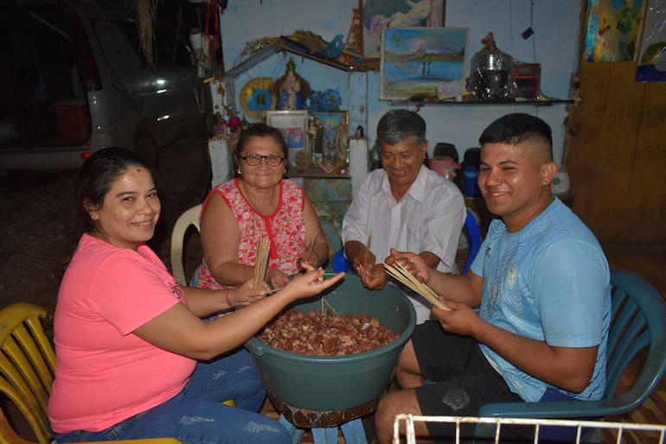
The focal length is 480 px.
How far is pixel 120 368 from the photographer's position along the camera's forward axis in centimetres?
167

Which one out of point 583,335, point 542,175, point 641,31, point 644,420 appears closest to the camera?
point 583,335

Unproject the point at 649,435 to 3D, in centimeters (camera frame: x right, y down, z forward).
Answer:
(168, 114, 253)

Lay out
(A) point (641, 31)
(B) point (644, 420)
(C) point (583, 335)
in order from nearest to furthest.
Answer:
(C) point (583, 335) < (B) point (644, 420) < (A) point (641, 31)

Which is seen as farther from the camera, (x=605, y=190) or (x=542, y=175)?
(x=605, y=190)

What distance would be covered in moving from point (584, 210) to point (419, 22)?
260cm

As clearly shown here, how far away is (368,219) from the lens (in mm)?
2959

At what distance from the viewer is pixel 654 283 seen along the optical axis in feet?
13.9

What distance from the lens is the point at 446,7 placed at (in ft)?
15.4

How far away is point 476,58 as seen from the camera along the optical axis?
479cm

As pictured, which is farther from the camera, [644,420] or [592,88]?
[592,88]

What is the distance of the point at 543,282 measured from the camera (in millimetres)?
1663

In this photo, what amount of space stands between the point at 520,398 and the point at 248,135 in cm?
179

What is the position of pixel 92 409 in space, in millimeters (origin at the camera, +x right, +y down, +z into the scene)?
(-846, 661, 1674)

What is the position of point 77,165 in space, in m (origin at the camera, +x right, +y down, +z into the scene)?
(-2.91, -0.64, 5.42)

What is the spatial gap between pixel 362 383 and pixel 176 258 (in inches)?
61.2

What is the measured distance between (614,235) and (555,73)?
182cm

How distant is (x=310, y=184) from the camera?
15.0 ft

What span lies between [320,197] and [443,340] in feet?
8.20

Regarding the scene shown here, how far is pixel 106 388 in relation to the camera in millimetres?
1664

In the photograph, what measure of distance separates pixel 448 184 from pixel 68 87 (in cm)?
635

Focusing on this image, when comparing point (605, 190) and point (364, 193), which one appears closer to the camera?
point (364, 193)

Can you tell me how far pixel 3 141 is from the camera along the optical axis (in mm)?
5910
